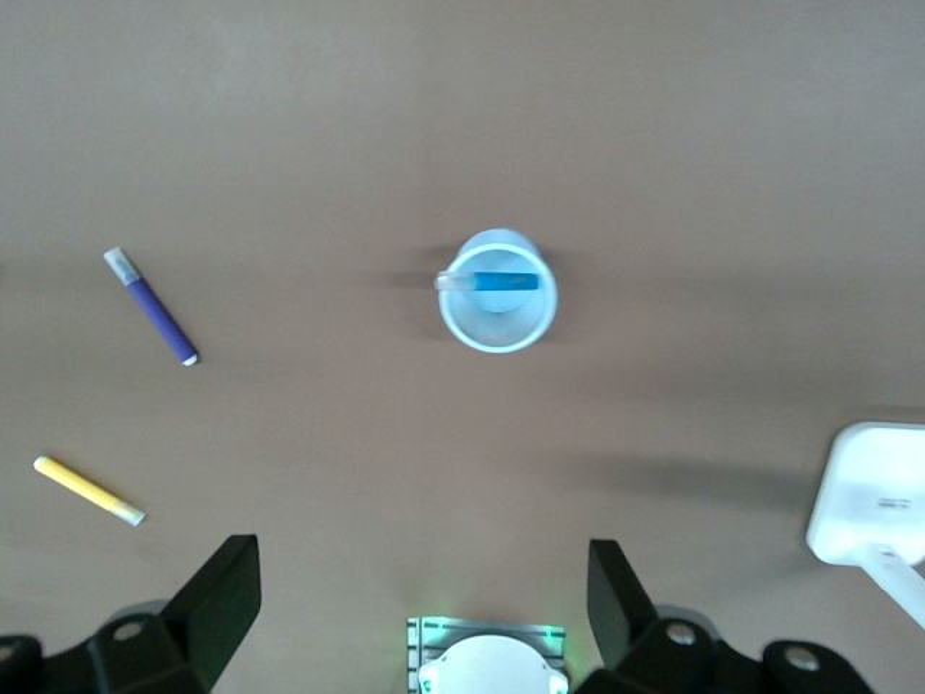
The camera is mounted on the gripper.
What lateral correction lines the TCP up with the cup @ (499, 333)? Answer in millimeters. -> 42 to the right
In the image, to point at the cup @ (499, 333), up or down for the end effector? -> up
How much more must the gripper move forward for its fingers to be level with the cup @ (499, 333)? Answer in millimeters. Just the number. -> 318
